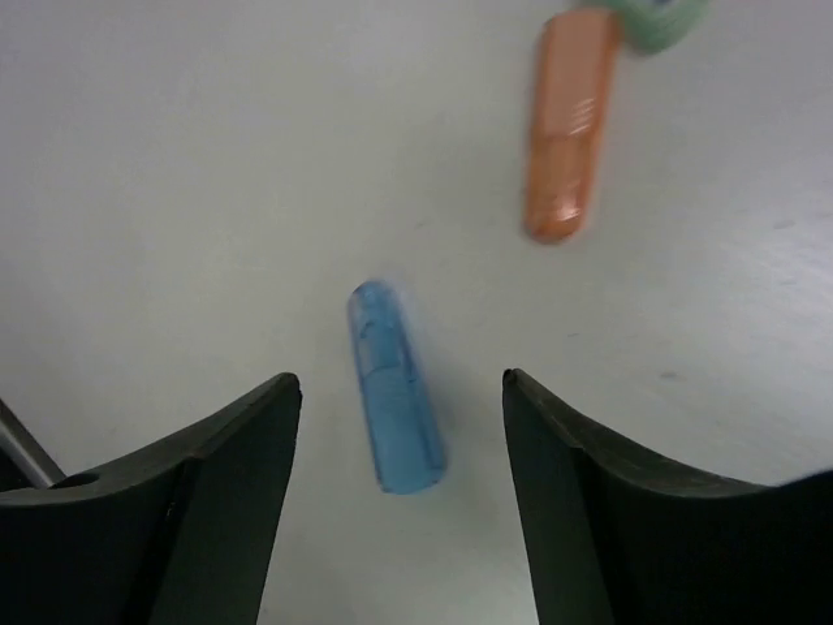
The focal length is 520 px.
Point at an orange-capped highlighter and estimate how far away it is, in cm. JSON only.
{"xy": [579, 42], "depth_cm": 18.5}
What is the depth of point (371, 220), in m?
0.222
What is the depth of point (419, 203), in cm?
21.4
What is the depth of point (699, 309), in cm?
17.6
